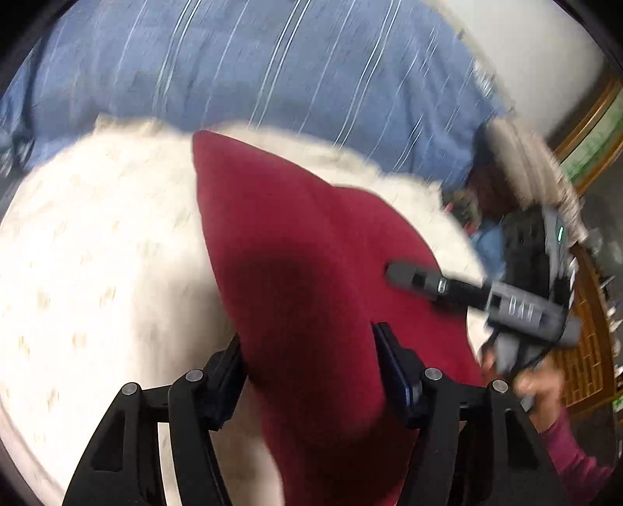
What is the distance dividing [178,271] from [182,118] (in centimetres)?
22.7

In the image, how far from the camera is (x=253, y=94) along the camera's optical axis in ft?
0.900

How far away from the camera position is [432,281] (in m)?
0.137

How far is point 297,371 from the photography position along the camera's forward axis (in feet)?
0.270

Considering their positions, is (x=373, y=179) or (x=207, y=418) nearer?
(x=207, y=418)

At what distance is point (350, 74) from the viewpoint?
302mm

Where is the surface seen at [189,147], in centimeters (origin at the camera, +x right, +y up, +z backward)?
(-15.5, 13.7, -25.6)

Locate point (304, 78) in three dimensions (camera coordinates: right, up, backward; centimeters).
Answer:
(-1.1, 25.7, -28.6)

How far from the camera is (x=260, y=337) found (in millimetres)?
90

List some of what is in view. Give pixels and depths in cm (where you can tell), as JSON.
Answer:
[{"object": "folded dark red garment", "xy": [303, 272], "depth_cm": 9.9}, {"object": "striped cushion", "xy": [529, 166]}, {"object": "cream leaf-print pillow", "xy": [97, 252]}, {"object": "blue plaid bedcover", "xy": [272, 69], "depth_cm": 26.1}]

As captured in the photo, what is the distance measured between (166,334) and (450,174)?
2.147 feet

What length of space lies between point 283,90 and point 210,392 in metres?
0.357

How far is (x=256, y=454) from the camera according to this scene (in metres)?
0.120

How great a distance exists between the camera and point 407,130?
1.303 ft

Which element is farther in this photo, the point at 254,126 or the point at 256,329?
the point at 254,126

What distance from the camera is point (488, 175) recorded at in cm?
52.4

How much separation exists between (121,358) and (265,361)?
119 millimetres

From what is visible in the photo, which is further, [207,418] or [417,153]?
[417,153]
